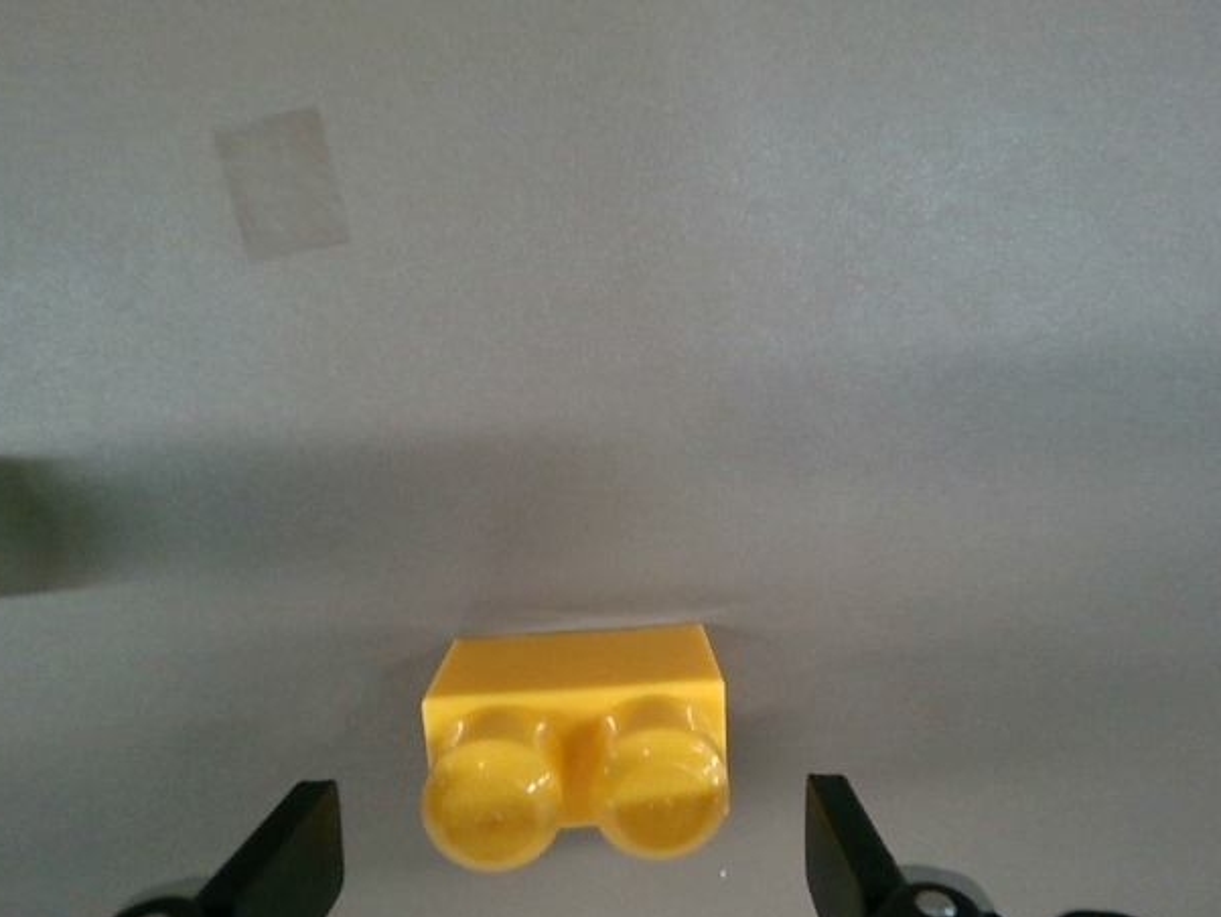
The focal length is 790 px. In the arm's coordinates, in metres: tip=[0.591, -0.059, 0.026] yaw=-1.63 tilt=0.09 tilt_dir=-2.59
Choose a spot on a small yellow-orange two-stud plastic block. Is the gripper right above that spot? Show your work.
Small yellow-orange two-stud plastic block: pixel (564, 729)
Going straight down, the gripper lands at: (577, 792)
Error right in the image ≈ -0.003 m
Error up in the image ≈ 0.014 m
Image right, in the arm's axes = (cos(yaw), sin(yaw)) = (cos(-1.63), sin(-1.63)) = (-0.059, -0.998)
Image up, in the arm's axes = (-sin(yaw), cos(yaw)) = (0.998, -0.059)
Move = error right * image right + error up * image up = -0.003 * (-0.059, -0.998) + 0.014 * (0.998, -0.059) = (0.014, 0.002) m
New position = tip + move = (0.591, -0.059) + (0.014, 0.002) = (0.605, -0.057) m
Length of the move = sqrt(0.014^2 + 0.002^2) = 0.014 m
Lined up (within 0.02 m)? 0.014 < 0.02, so yes
